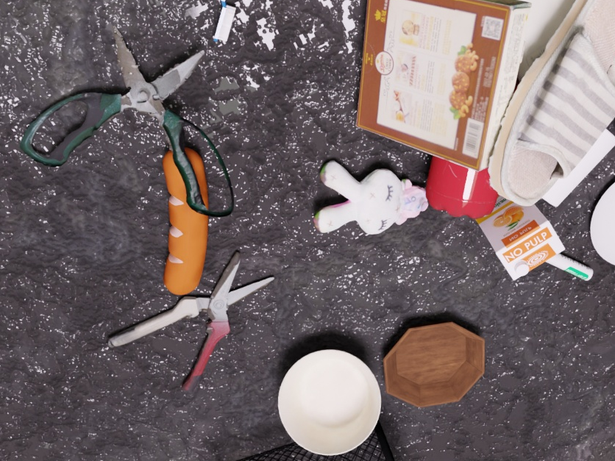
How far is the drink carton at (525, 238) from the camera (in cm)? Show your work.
Edge pixels: (498, 197), (540, 265)
Real span: about 8.2 cm
Span in the image = sqrt((540 - 498)^2 + (265 - 197)^2) = 80 px
Focal length: about 680 px
Distance from the camera = focal length * real span / span in the image = 680 * 8.2 / 80 = 69.7 cm
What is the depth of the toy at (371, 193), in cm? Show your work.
Edge pixels: (320, 179), (425, 194)
Real span: about 11.2 cm
Span in the image = sqrt((425 - 320)^2 + (194 - 179)^2) = 106 px
Distance from the camera = focal length * real span / span in the image = 680 * 11.2 / 106 = 71.8 cm
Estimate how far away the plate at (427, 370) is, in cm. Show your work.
Edge pixels: (383, 361), (485, 361)
Real span: about 12.5 cm
Span in the image = 485 - 383 = 102 px
Distance from the camera = focal length * real span / span in the image = 680 * 12.5 / 102 = 83.3 cm
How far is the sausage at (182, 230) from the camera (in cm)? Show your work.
Edge pixels: (185, 147), (186, 294)
Real span: about 15.0 cm
Span in the image = sqrt((186 - 185)^2 + (294 - 147)^2) = 147 px
Distance from the camera = focal length * real span / span in the image = 680 * 15.0 / 147 = 69.4 cm
